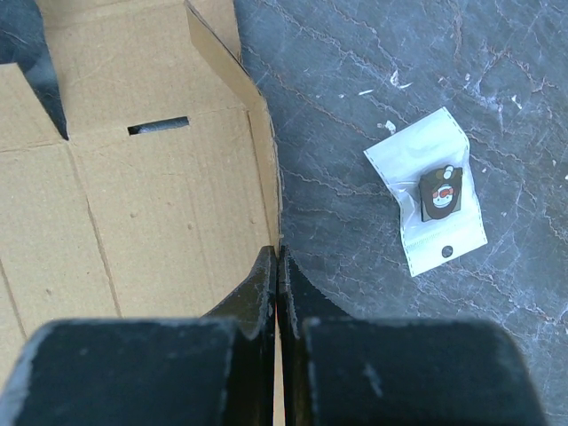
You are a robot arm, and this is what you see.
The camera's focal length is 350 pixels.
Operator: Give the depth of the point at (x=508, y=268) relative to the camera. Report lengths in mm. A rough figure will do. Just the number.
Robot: 213
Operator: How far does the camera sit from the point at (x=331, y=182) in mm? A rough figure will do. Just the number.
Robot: 189
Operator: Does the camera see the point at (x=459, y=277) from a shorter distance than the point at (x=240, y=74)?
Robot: no
